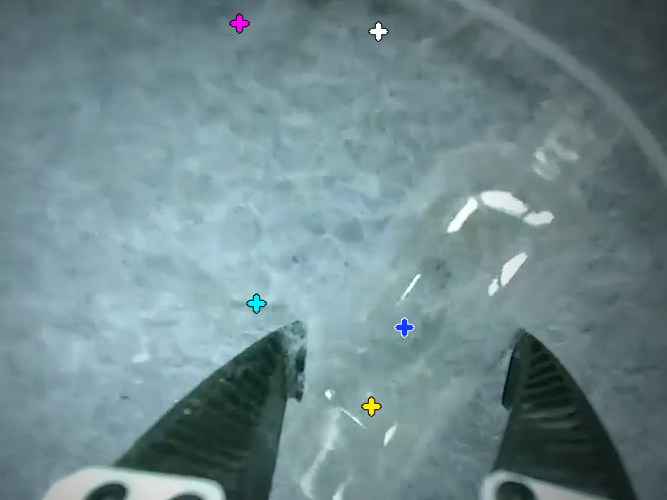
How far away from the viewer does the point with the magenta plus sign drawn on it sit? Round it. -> 14 centimeters
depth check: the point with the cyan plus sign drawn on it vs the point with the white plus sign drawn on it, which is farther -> the point with the cyan plus sign drawn on it
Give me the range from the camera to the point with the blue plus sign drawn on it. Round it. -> 14 centimeters
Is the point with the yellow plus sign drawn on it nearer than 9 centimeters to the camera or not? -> no
